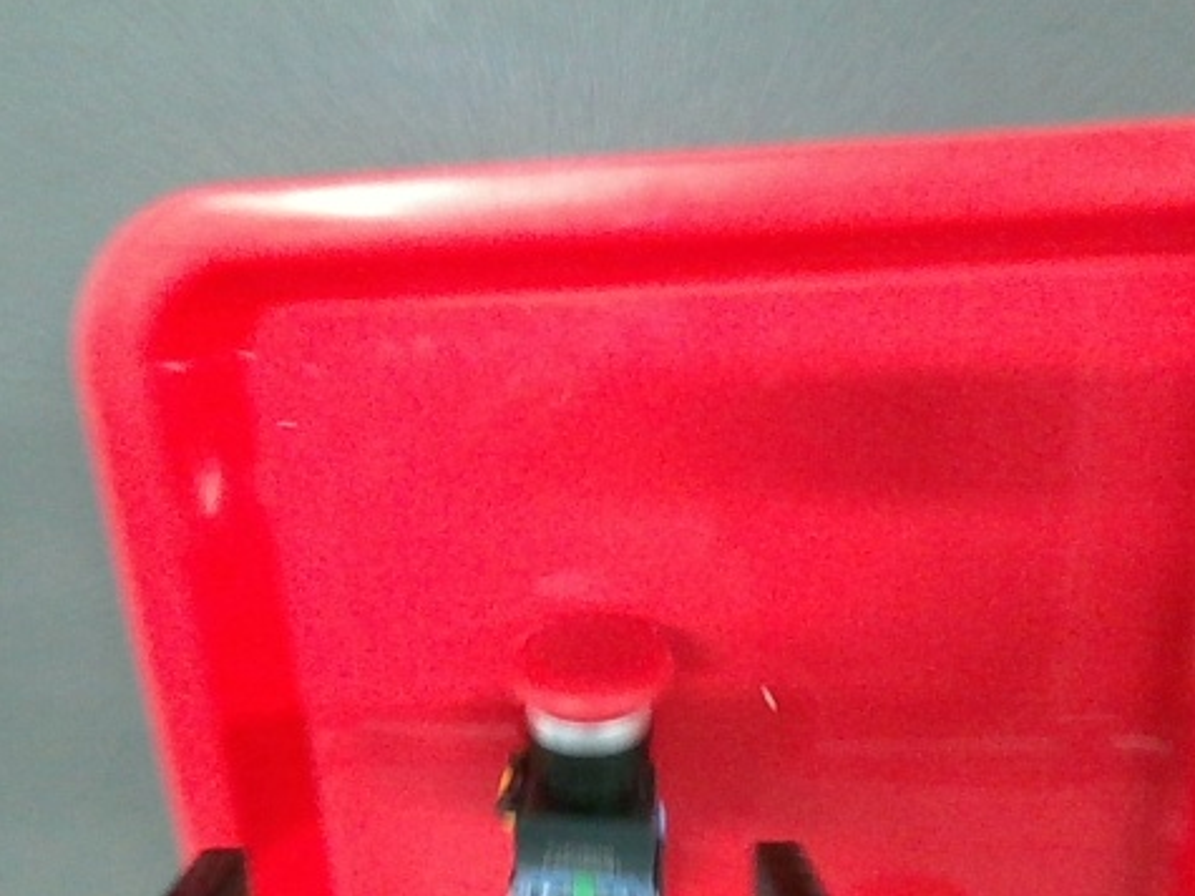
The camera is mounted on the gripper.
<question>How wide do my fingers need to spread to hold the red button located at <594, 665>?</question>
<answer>That'd be about 37 mm.</answer>
